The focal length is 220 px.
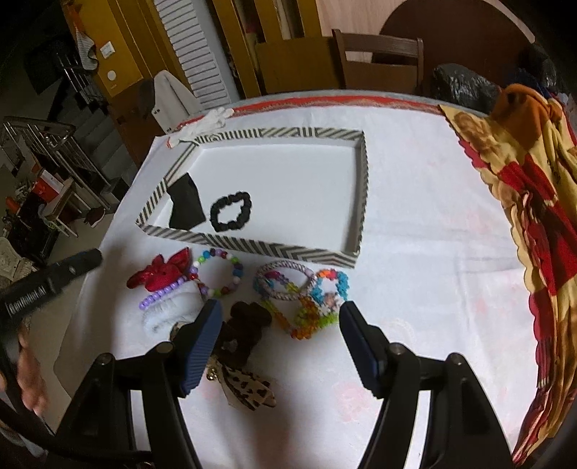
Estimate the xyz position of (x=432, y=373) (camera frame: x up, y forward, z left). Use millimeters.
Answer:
(-48, 59, -59)

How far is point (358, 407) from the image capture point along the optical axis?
6.22 inches

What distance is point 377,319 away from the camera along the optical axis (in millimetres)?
199

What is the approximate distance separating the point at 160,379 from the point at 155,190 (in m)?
0.350

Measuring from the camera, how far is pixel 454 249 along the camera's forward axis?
21.2cm

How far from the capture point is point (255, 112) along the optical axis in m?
0.474

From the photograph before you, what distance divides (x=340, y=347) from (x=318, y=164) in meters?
0.261

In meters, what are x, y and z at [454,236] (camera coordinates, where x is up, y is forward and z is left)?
(0.014, 0.221, -0.230)

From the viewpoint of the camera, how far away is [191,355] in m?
0.072

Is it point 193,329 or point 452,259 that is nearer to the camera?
point 193,329

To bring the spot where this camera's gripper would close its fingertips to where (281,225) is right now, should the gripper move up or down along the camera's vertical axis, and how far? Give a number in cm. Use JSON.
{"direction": "up", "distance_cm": 6.4}

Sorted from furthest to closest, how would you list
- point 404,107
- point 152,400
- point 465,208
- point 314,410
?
point 404,107 → point 465,208 → point 314,410 → point 152,400

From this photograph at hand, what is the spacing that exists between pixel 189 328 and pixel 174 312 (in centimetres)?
14.4

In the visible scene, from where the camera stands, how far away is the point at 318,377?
0.599 feet

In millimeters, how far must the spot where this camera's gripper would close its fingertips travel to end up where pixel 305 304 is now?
95

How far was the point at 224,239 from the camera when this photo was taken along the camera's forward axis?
0.821ft

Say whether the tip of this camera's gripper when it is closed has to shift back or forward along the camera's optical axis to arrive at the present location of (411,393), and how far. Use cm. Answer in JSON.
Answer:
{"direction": "back", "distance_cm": 8.1}

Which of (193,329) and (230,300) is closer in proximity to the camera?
(193,329)

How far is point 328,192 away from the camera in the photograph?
29.0 cm

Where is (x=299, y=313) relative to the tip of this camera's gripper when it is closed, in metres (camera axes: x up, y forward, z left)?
(-0.030, 0.083, -0.020)

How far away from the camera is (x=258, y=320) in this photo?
21.2cm

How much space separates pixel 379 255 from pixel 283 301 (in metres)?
0.120

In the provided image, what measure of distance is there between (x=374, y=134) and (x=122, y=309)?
1.719ft

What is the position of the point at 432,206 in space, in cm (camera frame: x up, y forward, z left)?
(5.7, 25.0, -21.5)

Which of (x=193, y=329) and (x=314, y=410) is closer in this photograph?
(x=193, y=329)

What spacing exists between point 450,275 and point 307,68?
0.948m

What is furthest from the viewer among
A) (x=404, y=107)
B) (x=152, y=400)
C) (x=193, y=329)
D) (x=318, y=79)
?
(x=318, y=79)
